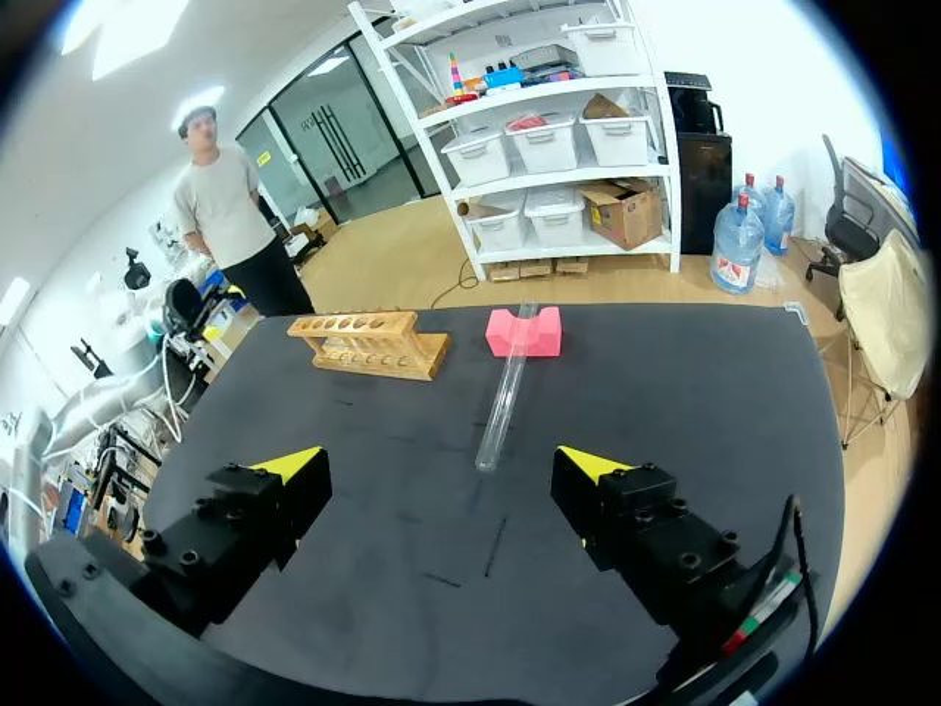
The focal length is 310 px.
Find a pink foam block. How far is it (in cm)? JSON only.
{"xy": [540, 331], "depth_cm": 32.3}
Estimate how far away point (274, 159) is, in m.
3.58
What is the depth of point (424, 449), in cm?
31.9
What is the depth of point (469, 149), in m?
1.23
